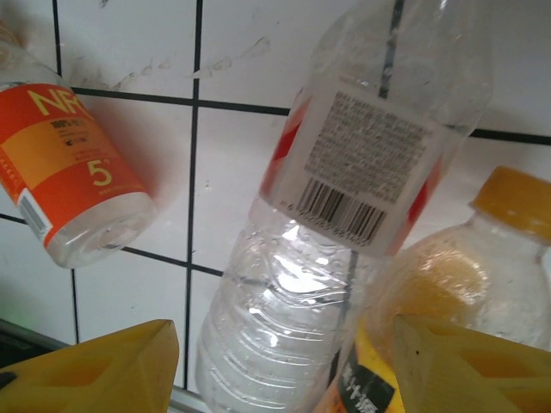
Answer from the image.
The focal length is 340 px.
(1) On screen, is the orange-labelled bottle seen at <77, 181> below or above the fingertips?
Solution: above
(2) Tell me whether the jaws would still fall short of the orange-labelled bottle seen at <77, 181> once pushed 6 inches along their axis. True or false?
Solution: false
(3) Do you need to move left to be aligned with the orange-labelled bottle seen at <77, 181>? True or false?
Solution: true
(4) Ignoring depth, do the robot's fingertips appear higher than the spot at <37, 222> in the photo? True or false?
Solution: false
